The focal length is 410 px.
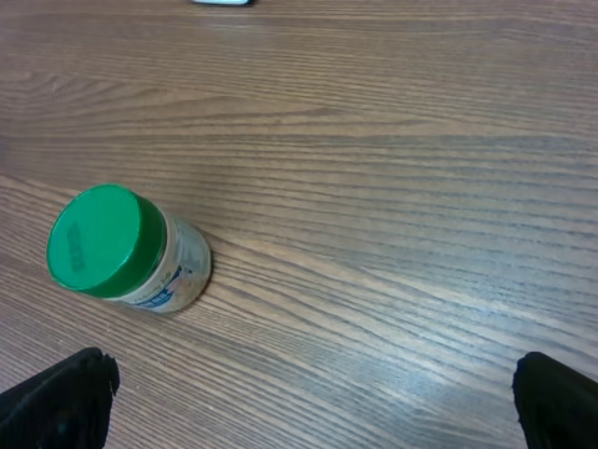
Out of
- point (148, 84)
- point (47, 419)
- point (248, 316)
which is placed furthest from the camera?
point (148, 84)

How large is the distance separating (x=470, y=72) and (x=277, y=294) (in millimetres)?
220

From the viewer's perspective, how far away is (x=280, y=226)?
0.989 feet

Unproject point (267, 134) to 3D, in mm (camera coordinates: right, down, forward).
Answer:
(-26, -75, 337)

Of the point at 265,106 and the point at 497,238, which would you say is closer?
the point at 497,238

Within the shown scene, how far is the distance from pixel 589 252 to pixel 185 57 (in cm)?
38.0

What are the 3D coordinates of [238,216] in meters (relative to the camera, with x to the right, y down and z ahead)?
(-0.046, -0.006, 0.317)

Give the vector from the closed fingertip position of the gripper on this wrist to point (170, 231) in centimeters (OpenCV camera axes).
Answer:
(-8.4, -3.0, 15.7)

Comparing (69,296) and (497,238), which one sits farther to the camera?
(69,296)

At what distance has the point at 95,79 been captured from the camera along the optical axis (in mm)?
434

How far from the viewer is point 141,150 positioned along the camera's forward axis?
0.375 meters

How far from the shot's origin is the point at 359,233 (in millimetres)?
280

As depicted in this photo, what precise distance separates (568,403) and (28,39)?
2.064ft

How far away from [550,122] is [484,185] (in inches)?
2.53

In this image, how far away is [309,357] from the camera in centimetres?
26.1

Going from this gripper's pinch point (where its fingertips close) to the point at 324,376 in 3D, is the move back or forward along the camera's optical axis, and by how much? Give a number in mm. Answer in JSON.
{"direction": "forward", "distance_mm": 159}

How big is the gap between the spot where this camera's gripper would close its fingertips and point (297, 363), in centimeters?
17.6

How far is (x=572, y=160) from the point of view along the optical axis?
0.826 feet

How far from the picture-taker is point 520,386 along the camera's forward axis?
0.299ft

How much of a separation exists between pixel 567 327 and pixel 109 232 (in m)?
0.268

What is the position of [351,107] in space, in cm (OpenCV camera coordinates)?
(4.3, -9.3, 32.0)

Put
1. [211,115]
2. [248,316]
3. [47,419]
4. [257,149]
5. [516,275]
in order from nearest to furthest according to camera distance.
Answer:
[47,419] < [516,275] < [248,316] < [257,149] < [211,115]

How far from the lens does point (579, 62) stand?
27.4cm

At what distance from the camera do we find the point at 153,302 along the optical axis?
26.5 centimetres

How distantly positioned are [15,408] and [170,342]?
0.788 ft

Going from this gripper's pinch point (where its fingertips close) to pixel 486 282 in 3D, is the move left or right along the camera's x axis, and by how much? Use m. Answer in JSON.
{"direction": "right", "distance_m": 0.110}

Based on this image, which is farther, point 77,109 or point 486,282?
point 77,109
